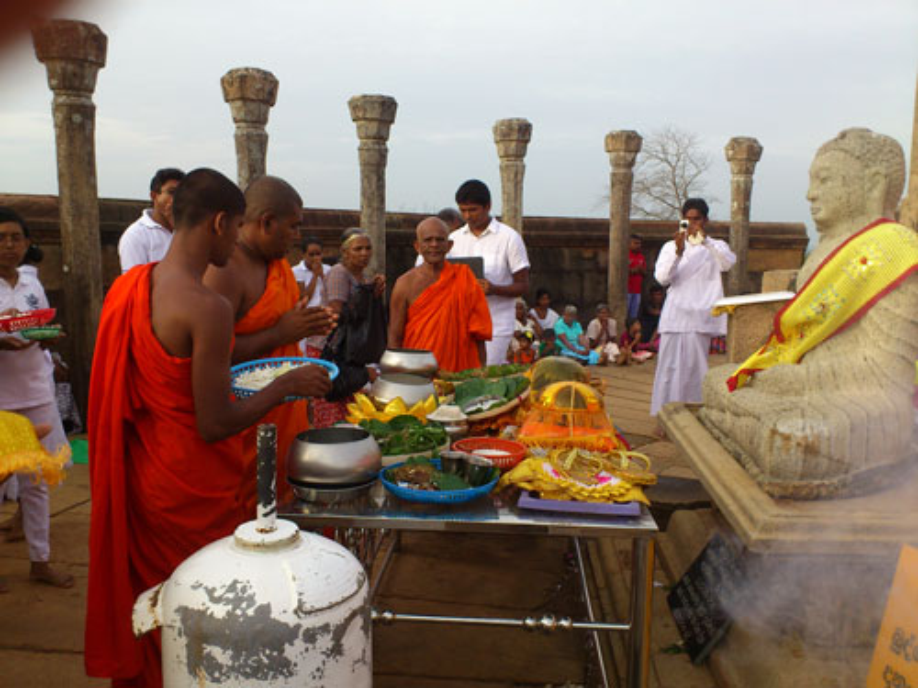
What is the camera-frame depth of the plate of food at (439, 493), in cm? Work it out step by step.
Edge pixels: (379, 478), (497, 482)
Physical size across the view ≈ 38.9 cm
Size in the image = √((497 − 379)² + (482 − 478)²) = 118 px
Focal length ≈ 750 px
Depth = focal length × physical size ÷ size in the image = 750 × 38.9 ÷ 118 = 247.2 cm
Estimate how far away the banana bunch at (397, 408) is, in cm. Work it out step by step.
Edge pixels: (346, 408), (436, 408)
Physical size across the view ≈ 39.7 cm
Size in the image = 436 − 346 = 90 px
Depth = focal length × physical size ÷ size in the image = 750 × 39.7 ÷ 90 = 330.8 cm
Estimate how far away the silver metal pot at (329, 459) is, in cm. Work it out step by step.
Edge pixels: (288, 456), (381, 456)
Physical size across the view ≈ 30.5 cm
Size in the image = 381 − 288 = 93 px
Depth = focal length × physical size ÷ size in the image = 750 × 30.5 ÷ 93 = 246.0 cm
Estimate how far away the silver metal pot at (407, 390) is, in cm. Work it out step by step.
Edge pixels: (370, 386), (436, 392)
Physical size across the view ≈ 30.2 cm
Size in the image = √((436 − 370)² + (392 − 386)²) = 66 px
Depth = focal length × physical size ÷ size in the image = 750 × 30.2 ÷ 66 = 343.2 cm
